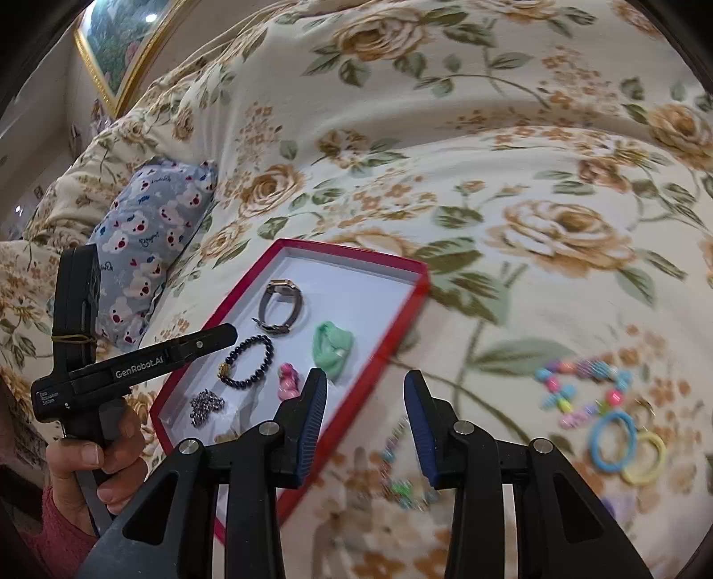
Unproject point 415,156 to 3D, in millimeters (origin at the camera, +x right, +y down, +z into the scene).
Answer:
(89, -247, 401)

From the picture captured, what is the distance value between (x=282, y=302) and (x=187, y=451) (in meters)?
0.253

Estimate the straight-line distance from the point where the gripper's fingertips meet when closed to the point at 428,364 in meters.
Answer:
0.089

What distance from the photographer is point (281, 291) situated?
12.04 inches

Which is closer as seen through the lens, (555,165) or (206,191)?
(555,165)

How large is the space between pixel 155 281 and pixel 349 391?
2.038 ft

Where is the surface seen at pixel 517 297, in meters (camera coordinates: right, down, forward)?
(0.129, -0.006, 0.202)

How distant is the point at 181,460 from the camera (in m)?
0.055

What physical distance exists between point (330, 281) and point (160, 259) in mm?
538

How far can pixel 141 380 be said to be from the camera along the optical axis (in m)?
0.117

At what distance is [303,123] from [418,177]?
0.273 m

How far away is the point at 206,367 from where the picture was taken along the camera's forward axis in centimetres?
28.6

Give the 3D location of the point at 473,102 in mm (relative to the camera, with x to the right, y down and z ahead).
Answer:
(180, -328, 326)

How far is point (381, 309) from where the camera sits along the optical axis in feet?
0.818

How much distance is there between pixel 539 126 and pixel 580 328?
360mm

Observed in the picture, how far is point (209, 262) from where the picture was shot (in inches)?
20.36

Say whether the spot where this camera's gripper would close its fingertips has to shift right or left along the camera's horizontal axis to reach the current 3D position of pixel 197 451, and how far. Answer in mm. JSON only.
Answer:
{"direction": "left", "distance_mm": 48}

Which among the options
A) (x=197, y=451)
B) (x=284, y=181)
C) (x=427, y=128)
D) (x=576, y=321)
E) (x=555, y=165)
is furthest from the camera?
(x=284, y=181)

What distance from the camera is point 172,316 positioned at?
0.449 m

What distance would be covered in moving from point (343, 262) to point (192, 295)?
1.133 feet

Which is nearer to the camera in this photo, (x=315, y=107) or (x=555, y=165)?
(x=555, y=165)

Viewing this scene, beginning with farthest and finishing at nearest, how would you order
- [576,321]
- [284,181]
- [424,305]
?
1. [284,181]
2. [424,305]
3. [576,321]

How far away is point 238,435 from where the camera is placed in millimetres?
217

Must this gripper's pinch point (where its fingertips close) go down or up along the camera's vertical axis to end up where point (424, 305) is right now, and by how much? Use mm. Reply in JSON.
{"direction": "up", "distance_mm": 36}

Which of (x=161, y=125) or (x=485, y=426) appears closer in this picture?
(x=485, y=426)

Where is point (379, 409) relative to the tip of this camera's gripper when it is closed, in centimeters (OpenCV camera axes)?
(1.2, 4.0, 6.3)

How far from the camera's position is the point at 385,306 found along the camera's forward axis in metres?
0.249
